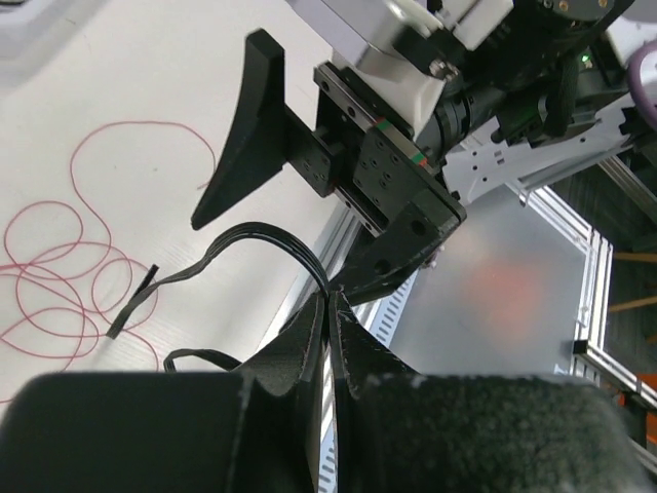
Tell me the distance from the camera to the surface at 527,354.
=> 0.713 metres.
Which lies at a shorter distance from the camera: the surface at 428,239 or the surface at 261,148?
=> The surface at 428,239.
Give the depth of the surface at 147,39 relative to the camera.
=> 0.540 metres.
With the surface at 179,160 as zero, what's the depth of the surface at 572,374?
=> 0.242 metres.
